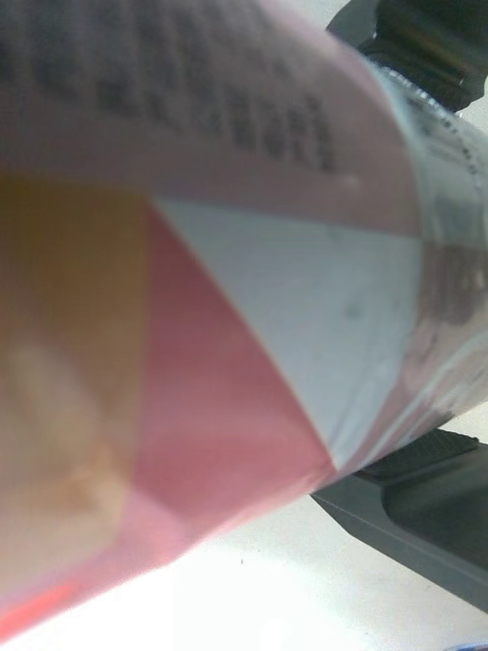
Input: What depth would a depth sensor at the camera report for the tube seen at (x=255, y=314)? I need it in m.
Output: about 0.046 m
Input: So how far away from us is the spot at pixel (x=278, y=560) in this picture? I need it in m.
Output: about 0.139 m
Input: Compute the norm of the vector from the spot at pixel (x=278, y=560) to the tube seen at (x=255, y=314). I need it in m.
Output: about 0.125 m
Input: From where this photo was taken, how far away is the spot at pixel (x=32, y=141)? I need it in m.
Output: about 0.038 m
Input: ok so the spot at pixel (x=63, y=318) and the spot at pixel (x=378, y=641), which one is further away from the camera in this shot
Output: the spot at pixel (x=378, y=641)
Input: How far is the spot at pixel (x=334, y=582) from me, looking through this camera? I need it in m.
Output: about 0.138 m
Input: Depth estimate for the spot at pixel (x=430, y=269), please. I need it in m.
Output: about 0.056 m
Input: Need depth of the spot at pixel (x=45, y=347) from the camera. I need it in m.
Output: about 0.039 m
